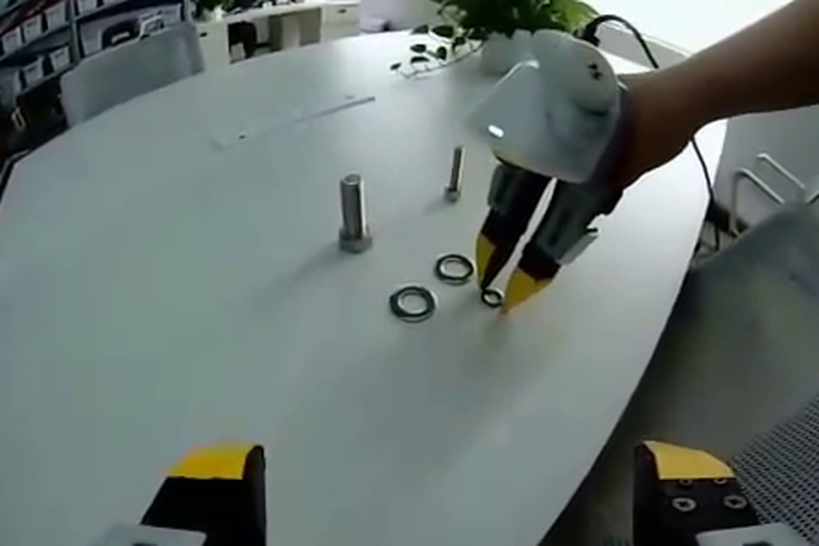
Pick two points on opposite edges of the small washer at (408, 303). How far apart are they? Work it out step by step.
Actual span ≈ 3.5 cm
Endpoints: (390, 303), (436, 303)
Apparent span = 436 - 390 = 46 px
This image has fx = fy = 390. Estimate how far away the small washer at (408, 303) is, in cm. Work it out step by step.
Depth = focal length * actual span / apparent span = 390 * 3.5 / 46 = 29.7 cm
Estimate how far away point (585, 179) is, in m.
0.20
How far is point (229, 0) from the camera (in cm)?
211.5
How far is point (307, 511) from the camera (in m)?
0.18
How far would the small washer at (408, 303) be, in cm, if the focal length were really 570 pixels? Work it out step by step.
Depth = focal length * actual span / apparent span = 570 * 3.5 / 46 = 43.4 cm
